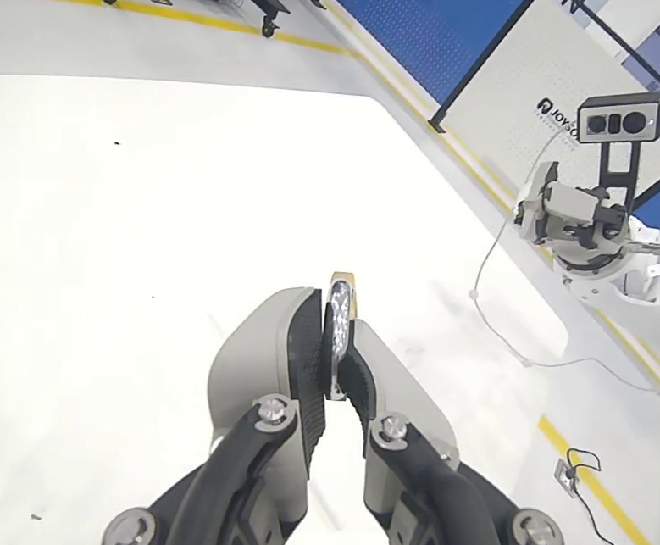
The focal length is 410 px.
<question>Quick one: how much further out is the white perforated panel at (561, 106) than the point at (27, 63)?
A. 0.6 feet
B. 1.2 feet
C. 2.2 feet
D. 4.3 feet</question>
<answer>D.</answer>
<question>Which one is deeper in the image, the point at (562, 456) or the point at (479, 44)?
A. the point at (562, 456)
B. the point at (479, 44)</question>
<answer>B.</answer>
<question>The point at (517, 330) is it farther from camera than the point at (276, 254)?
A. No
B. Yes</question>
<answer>B.</answer>
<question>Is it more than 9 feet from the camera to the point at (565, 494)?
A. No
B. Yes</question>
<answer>A.</answer>
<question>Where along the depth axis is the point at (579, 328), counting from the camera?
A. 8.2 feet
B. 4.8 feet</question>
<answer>A.</answer>
